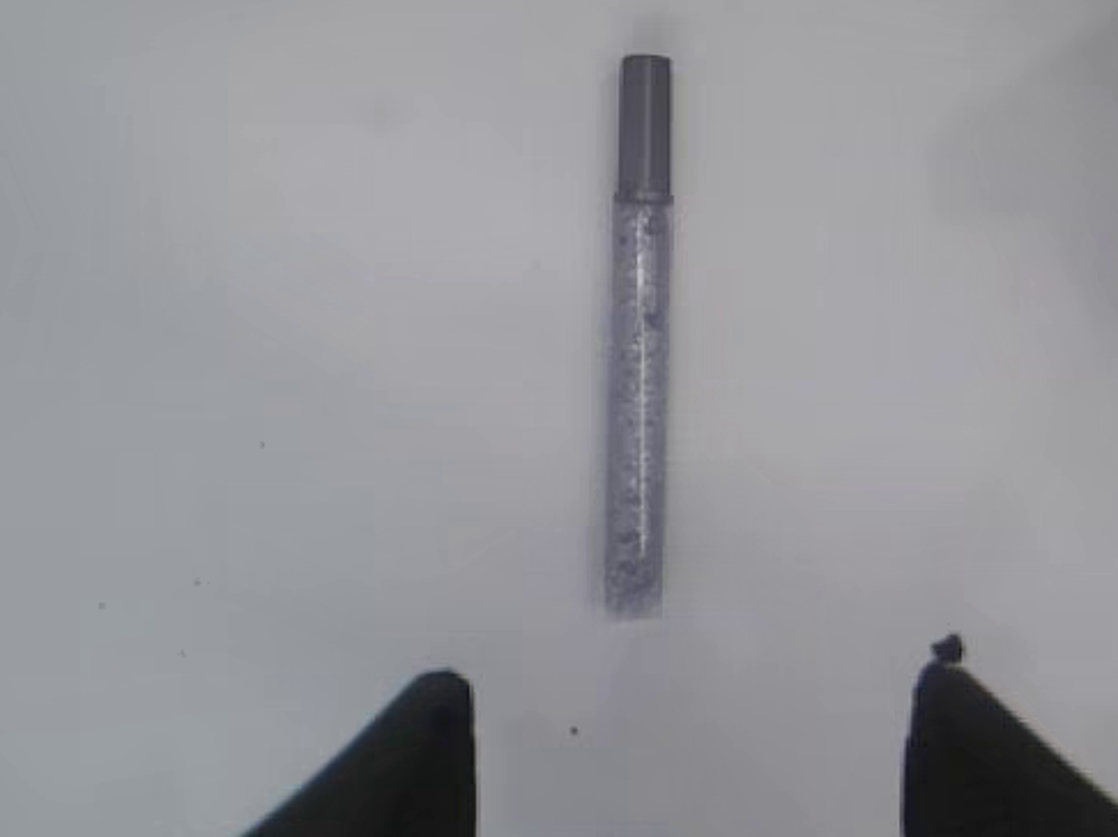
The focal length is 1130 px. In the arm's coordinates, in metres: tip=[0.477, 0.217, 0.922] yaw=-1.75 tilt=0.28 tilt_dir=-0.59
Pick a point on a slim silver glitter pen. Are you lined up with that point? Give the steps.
Slim silver glitter pen: pixel (638, 332)
Spot straight below the gripper: (614, 536)
Error right in the picture: about 0.006 m
Error up in the picture: about 0.048 m
Picture right, in the arm's axes = (cos(yaw), sin(yaw)) = (cos(-1.75), sin(-1.75)) = (-0.178, -0.984)
Picture up, in the arm's axes = (-sin(yaw), cos(yaw)) = (0.984, -0.178)
Move = error right * picture right + error up * picture up = 0.006 * (-0.178, -0.984) + 0.048 * (0.984, -0.178) = (0.046, -0.014) m
Target = tip + move = (0.477, 0.217) + (0.046, -0.014) = (0.523, 0.203) m
Length of the move = sqrt(0.046^2 + (-0.014)^2) = 0.048 m
Lined up (within 0.02 m)? 0.048 >= 0.02, so no
